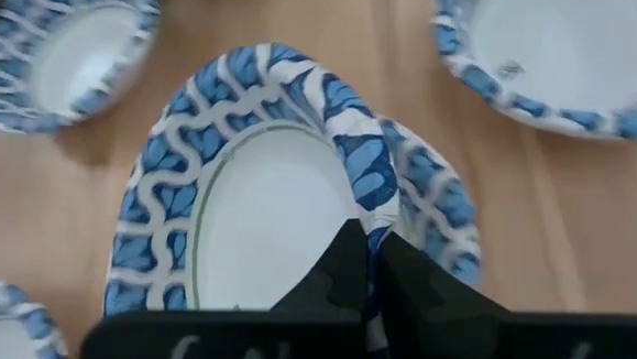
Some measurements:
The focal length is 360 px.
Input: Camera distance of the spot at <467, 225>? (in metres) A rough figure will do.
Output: About 0.18 metres.
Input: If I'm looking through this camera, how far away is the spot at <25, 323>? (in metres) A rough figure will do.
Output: About 0.22 metres.
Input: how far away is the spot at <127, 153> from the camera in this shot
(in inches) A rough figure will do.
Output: About 12 inches.
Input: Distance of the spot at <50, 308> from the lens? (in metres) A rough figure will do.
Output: About 0.27 metres.
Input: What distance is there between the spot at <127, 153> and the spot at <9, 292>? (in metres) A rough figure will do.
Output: About 0.13 metres.
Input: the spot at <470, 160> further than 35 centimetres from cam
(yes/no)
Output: No.
